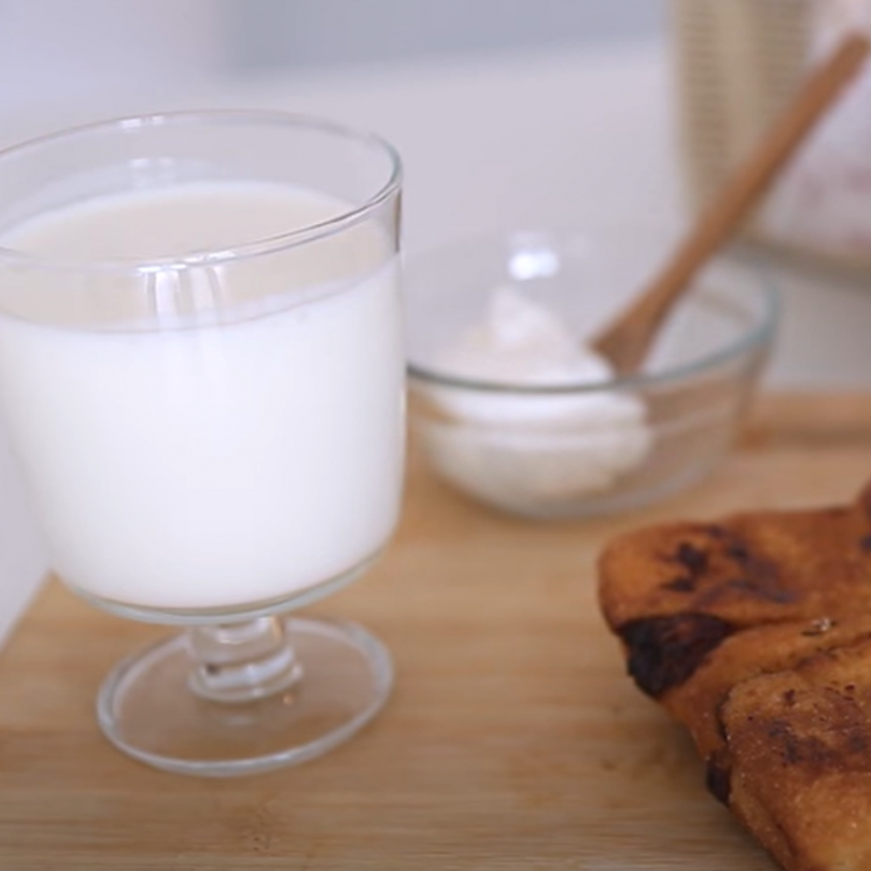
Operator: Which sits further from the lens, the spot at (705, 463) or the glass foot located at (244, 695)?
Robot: spot at (705, 463)
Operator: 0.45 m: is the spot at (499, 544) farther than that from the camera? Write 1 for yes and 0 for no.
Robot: 1
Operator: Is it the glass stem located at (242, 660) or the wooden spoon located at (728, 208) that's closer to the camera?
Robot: glass stem
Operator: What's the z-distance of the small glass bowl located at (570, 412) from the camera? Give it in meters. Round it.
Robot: 0.65
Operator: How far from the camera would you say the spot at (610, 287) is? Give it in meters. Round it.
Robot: 0.75
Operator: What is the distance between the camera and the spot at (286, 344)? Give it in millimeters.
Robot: 509
